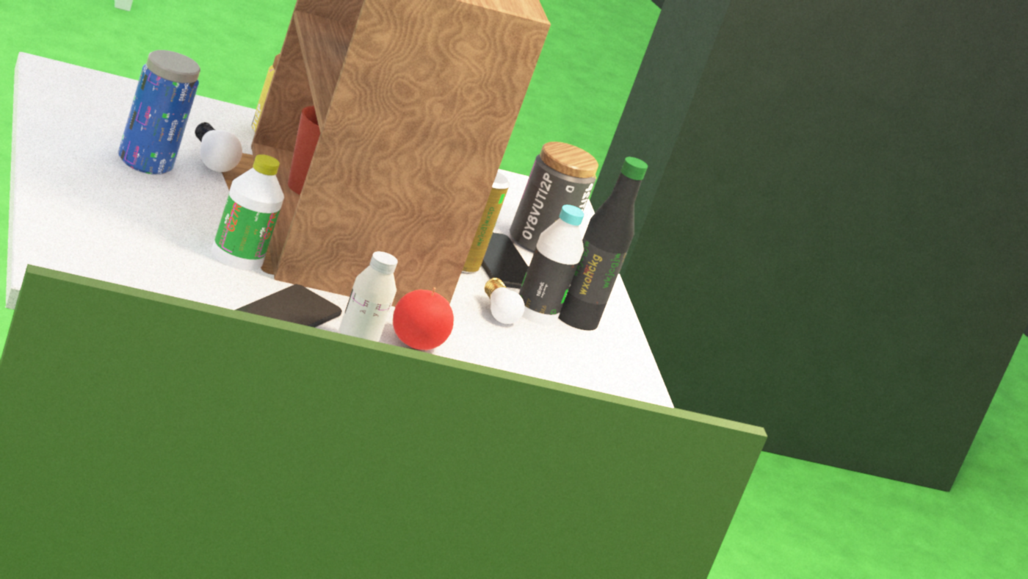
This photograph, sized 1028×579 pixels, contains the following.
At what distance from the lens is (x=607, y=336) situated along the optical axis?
3.382 meters

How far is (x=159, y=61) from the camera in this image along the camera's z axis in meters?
3.312

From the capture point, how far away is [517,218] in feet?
11.637

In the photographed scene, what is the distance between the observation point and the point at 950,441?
17.742 feet

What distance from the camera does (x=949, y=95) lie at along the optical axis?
5.032 meters

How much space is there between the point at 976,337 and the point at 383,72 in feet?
8.129

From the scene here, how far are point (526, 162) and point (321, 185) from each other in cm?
320.4

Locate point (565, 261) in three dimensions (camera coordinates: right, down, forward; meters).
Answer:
(0.066, -0.036, 3.312)

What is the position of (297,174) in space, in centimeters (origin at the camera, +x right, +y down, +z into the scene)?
(-28.3, -15.1, 342.5)

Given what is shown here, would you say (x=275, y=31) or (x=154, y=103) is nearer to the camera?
(x=154, y=103)

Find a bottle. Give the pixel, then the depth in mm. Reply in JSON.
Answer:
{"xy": [371, 299], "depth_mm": 3073}

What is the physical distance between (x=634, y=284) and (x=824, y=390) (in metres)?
0.484

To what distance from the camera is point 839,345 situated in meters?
5.258

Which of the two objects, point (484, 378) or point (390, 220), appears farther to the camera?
point (390, 220)

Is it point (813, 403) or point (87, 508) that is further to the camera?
point (813, 403)

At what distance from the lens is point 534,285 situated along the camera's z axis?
3.331m

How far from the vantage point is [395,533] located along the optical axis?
9.731 ft

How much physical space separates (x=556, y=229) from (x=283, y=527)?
0.595 metres
